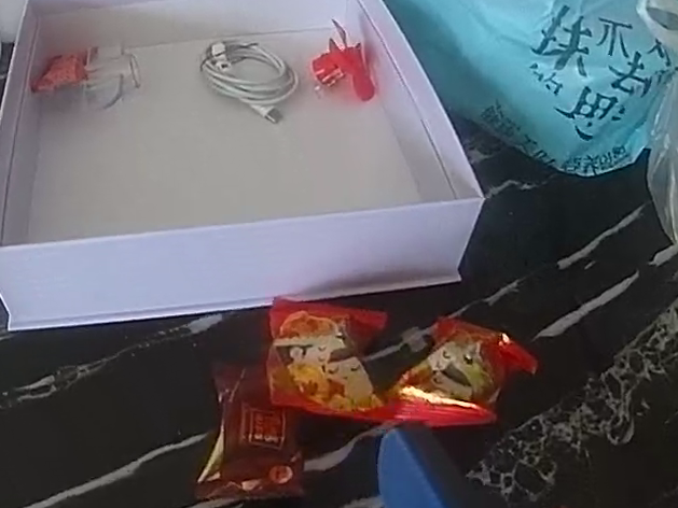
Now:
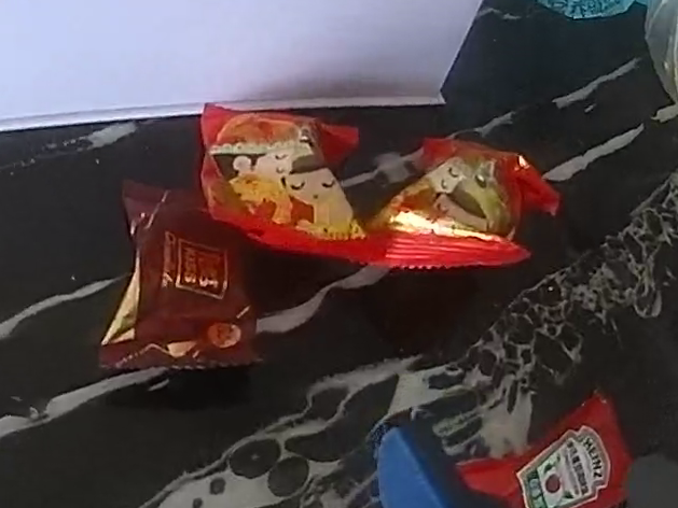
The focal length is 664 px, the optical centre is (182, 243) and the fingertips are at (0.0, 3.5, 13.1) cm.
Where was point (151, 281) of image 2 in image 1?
[232, 437]
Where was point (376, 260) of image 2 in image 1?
[389, 420]
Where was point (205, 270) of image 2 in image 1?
[269, 430]
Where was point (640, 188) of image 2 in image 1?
[633, 327]
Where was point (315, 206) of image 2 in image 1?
[345, 384]
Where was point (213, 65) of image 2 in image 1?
[279, 271]
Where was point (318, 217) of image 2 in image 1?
[347, 393]
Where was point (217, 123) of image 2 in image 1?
[280, 318]
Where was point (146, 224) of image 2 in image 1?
[228, 397]
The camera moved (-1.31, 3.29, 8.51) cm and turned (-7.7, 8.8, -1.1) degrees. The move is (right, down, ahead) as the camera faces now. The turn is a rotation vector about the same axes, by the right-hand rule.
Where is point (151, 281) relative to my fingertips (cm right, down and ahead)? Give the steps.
Match in image 1: (232, 437)
Lens distortion: too large to triangulate
Depth ≈ 17.8 cm
Right of the camera = (x - centre x) · depth / focal length = (151 - 182) · 17.8 / 664 = -0.8 cm
Down from the camera = (y - centre y) · depth / focal length = (281 - 243) · 17.8 / 664 = 1.0 cm
From the fingertips = (right, down, depth) - fingertips = (-0.8, 1.0, 17.8) - (0.0, 3.5, 13.1) = (-0.8, -2.5, 4.7) cm
Is that point where the fingertips would close? no
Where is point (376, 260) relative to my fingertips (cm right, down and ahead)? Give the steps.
Match in image 1: (389, 420)
Lens distortion: too large to triangulate
Depth ≈ 18.6 cm
Right of the camera ≈ 5.6 cm
Down from the camera ≈ 0.5 cm
From the fingertips = (right, down, depth) - fingertips = (5.6, 0.5, 18.6) - (0.0, 3.5, 13.1) = (5.6, -3.0, 5.5) cm
Is that point where the fingertips would close? no
